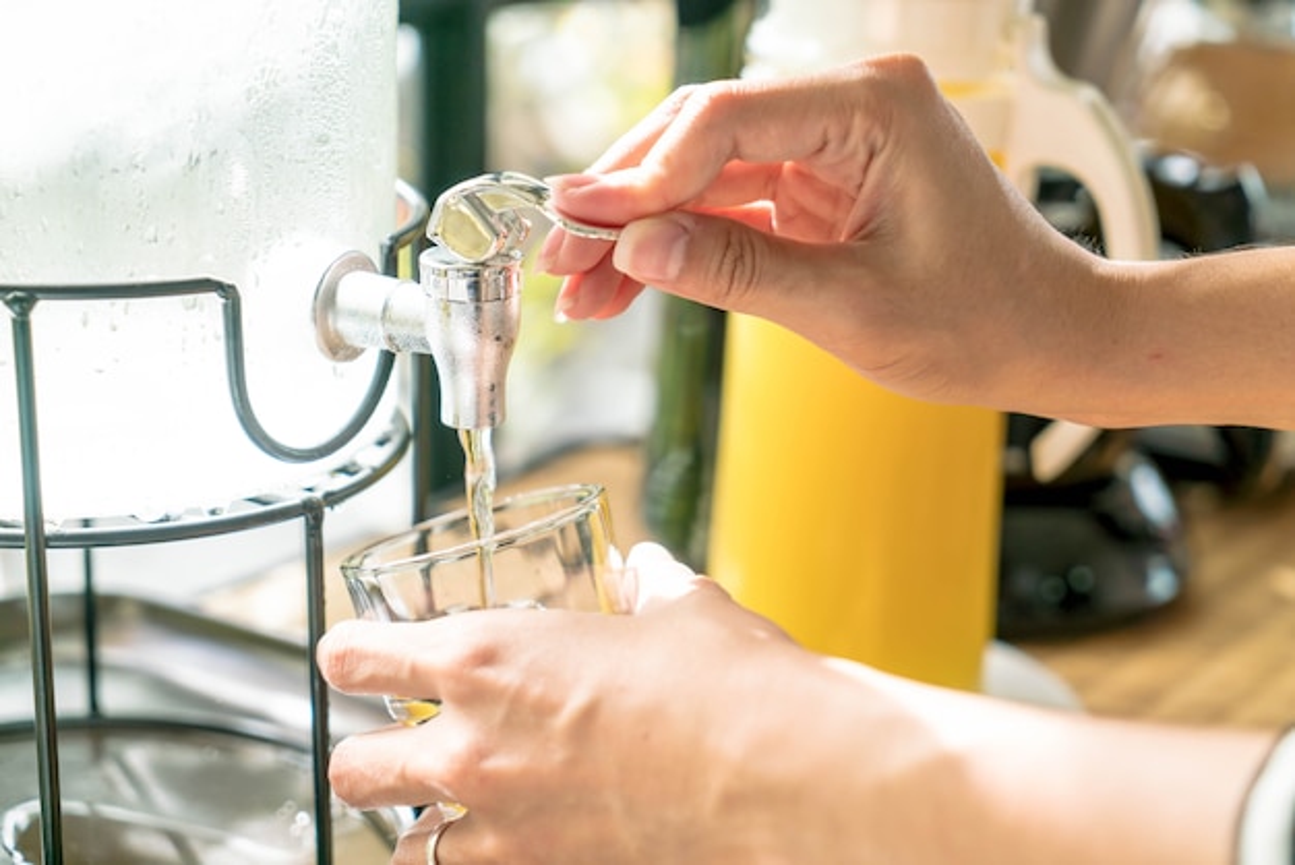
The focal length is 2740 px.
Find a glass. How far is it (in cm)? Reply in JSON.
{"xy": [493, 568], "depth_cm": 76.9}
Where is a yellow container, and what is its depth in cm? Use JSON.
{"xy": [857, 510], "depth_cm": 106.5}
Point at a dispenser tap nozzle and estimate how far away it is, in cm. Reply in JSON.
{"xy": [449, 294], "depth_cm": 76.2}
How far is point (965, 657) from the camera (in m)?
1.090
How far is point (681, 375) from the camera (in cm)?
125.4
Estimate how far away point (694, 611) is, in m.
0.752
